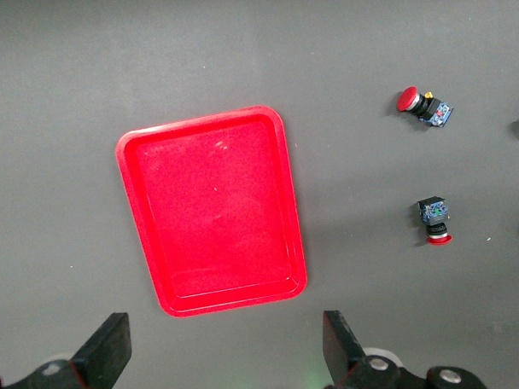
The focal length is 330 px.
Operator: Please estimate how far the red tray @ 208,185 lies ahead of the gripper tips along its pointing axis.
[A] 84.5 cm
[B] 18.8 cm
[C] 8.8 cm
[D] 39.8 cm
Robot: [D]
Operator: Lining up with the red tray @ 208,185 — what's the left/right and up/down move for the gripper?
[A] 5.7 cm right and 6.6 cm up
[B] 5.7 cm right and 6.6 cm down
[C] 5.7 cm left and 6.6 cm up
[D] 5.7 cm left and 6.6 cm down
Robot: [C]
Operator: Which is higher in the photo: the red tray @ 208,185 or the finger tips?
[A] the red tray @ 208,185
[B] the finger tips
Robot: [A]
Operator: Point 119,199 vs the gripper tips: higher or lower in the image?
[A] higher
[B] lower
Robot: [A]
